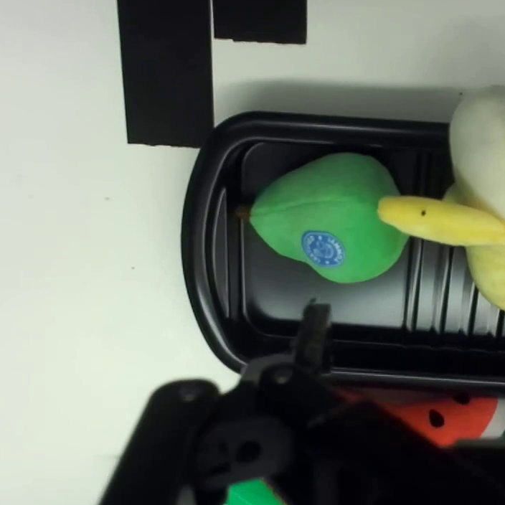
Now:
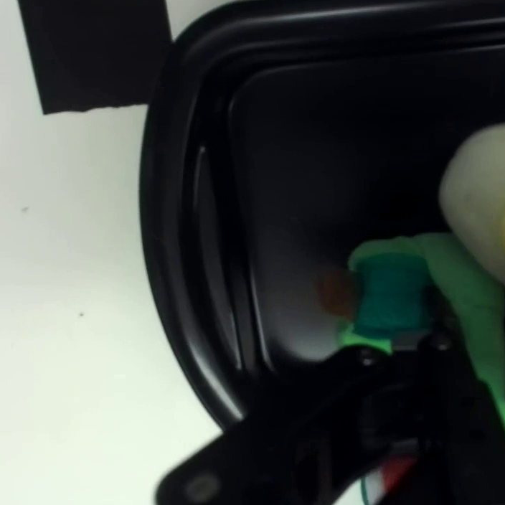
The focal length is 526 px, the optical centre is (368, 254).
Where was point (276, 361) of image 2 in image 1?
[251, 316]
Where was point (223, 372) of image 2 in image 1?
[216, 315]
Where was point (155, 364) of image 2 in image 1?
[174, 305]
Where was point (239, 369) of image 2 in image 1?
[226, 317]
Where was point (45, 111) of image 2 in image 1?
[129, 141]
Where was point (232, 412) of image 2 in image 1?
[220, 342]
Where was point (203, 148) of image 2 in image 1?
[224, 188]
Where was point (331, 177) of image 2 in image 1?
hidden
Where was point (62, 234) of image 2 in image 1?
[127, 217]
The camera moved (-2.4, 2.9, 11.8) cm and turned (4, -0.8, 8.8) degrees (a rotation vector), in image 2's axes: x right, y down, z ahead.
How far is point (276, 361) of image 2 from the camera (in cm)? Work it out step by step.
Match in image 1: (251, 316)
Lens distortion: small
Without the rotation = (251, 316) rotated by (-4, 0.8, -8.8) degrees = (271, 370)
Parallax in y = 370 - 361 = 9 px, too small to triangulate
Depth ≈ 20.8 cm
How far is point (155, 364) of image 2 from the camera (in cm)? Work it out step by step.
Match in image 1: (174, 305)
Lens distortion: small
Without the rotation = (174, 305) rotated by (-4, 0.8, -8.8) degrees = (193, 371)
Parallax in x = 193 - 155 = 38 px
Pixels from centre = 193 - 368 = -175 px
Depth = (focal length × move right - pixels from centre × move ahead) / parallax = (526 × (-2.4) - (-175) × 11.8) / 38 = (-1262.4 - (-2065)) / 38 = 802.6 / 38 = 21.1 cm
